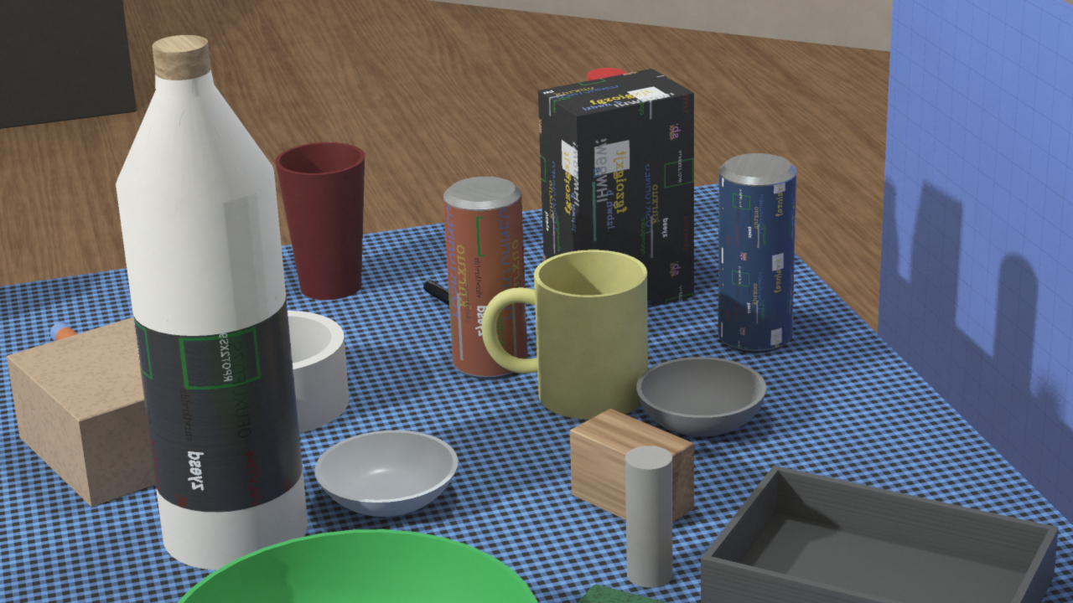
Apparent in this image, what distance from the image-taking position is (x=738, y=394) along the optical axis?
1339 millimetres

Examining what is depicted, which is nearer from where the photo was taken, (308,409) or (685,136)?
(308,409)

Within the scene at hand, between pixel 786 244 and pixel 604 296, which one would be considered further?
pixel 786 244

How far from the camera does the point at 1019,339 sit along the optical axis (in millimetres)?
1562

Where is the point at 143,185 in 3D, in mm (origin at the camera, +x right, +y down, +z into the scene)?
(-214, -63, 1091)

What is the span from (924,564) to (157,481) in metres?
0.45

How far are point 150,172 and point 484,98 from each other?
3.31 meters

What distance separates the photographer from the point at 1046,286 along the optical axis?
1508 millimetres

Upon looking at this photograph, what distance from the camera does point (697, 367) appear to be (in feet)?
4.44

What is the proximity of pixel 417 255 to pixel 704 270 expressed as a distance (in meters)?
0.23

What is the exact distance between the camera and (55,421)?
1.26 metres

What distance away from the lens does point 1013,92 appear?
1.51 m

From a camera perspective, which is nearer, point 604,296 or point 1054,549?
point 1054,549

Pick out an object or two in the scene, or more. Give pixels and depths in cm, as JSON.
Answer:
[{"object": "bottle", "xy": [210, 319], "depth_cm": 111.3}, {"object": "can", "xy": [756, 252], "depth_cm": 137.7}]

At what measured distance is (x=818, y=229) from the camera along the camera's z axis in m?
3.67

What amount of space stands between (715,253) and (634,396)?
0.26 metres

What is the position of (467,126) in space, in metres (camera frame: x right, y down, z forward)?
(-0.146, -0.371, 4.227)

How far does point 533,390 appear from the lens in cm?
137.5
